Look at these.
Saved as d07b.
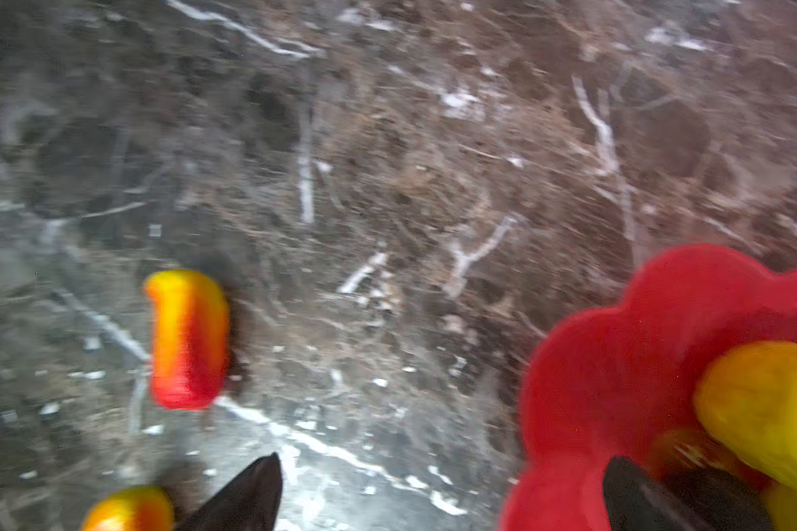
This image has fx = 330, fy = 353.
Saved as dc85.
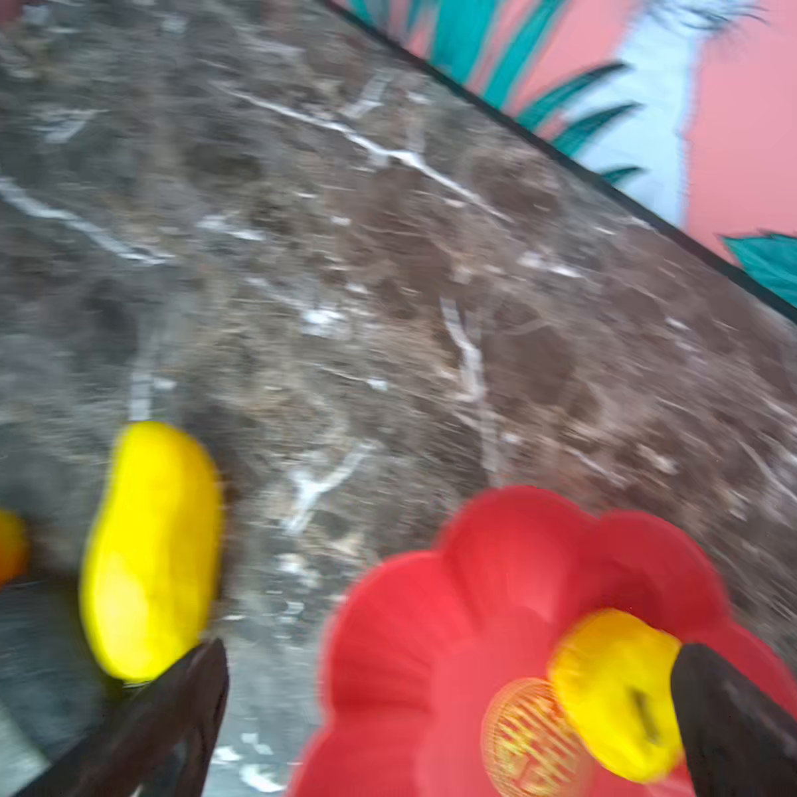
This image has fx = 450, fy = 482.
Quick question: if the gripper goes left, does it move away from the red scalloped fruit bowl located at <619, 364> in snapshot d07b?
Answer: yes
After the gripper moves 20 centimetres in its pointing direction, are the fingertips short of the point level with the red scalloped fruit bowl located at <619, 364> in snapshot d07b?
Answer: no
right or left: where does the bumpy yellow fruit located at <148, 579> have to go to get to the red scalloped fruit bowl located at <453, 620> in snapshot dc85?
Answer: right
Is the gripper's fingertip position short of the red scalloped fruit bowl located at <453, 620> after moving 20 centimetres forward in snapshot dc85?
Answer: no
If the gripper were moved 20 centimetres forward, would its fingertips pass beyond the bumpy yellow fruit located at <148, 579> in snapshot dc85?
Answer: yes
